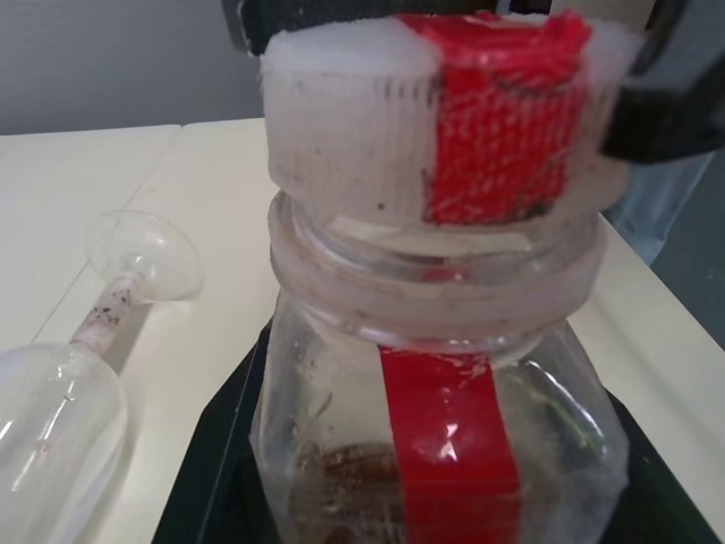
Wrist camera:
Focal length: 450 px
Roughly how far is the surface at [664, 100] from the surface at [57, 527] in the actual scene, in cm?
26.3 centimeters
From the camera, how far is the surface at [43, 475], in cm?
21.2 centimeters
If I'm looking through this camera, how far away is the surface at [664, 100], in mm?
87 millimeters
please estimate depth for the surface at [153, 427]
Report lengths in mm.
230 millimeters
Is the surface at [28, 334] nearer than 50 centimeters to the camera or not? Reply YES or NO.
YES
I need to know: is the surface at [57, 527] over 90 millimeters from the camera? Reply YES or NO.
YES
